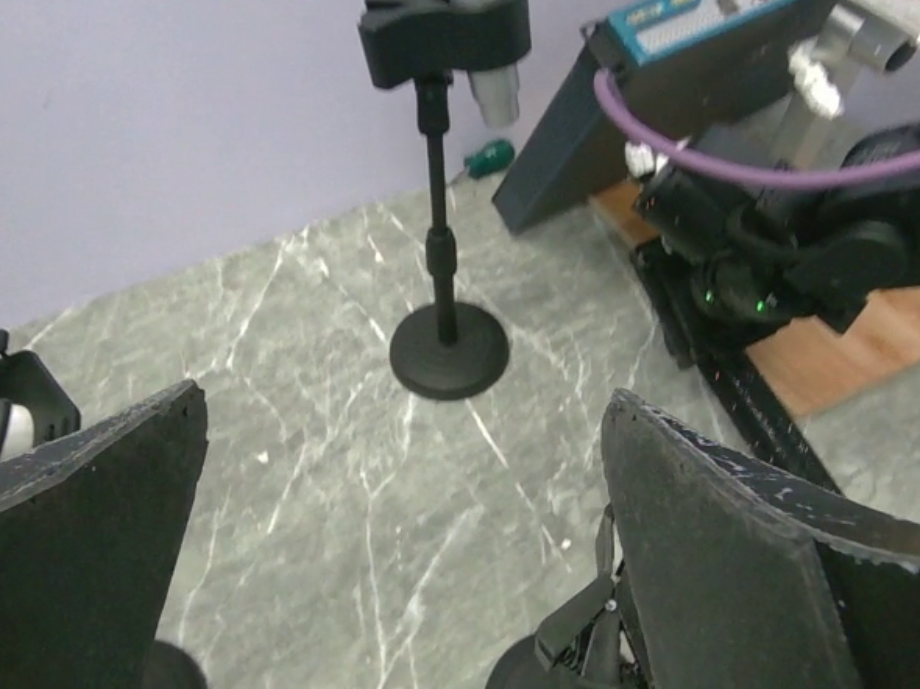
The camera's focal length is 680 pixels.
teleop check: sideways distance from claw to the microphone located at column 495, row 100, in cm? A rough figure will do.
Right 4 cm
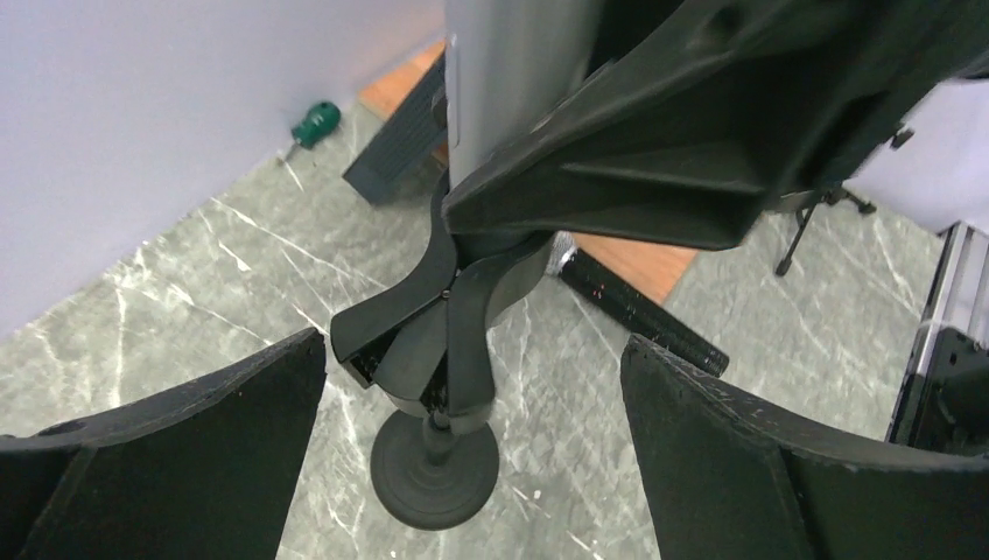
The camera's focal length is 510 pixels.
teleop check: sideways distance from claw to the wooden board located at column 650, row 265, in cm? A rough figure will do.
Right 18 cm
